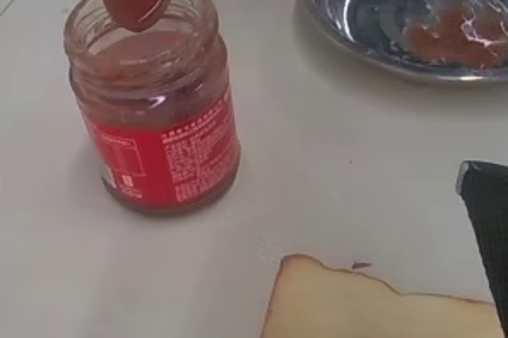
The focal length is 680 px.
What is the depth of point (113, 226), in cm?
26.7
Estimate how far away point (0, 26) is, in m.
0.382
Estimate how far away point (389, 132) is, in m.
0.280
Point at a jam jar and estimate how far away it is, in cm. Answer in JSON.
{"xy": [153, 93], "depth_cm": 23.0}
